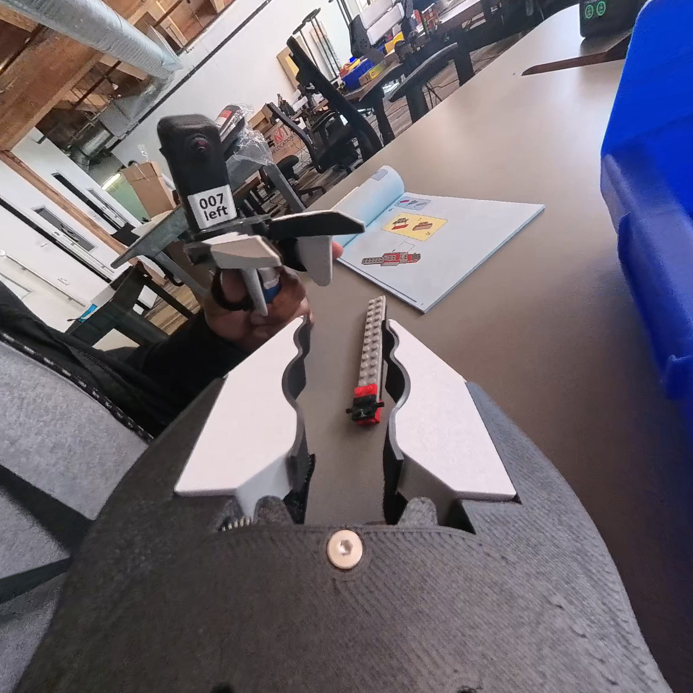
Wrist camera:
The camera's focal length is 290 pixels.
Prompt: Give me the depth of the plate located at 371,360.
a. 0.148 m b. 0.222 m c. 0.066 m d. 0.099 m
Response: b. 0.222 m

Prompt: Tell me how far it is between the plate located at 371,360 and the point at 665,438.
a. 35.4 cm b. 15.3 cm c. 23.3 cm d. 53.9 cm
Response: b. 15.3 cm

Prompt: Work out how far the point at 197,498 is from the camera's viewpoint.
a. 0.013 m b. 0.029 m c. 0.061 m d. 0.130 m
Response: c. 0.061 m

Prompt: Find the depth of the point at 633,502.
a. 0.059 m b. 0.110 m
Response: b. 0.110 m

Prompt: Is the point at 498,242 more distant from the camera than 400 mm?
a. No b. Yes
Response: a. No

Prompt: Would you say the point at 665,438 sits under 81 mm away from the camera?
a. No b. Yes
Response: a. No

